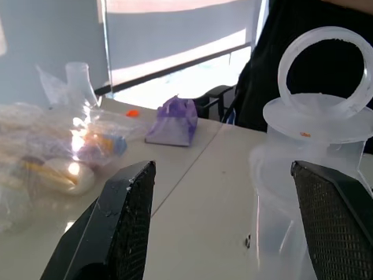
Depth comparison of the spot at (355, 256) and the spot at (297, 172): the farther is the spot at (297, 172).
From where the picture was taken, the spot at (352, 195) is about 0.07 m away.
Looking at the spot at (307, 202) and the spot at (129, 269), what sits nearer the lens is the spot at (129, 269).
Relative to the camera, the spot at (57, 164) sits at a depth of 0.47 m.
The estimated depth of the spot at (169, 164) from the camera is 0.58 m.
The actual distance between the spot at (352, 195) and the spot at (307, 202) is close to 0.02 m.
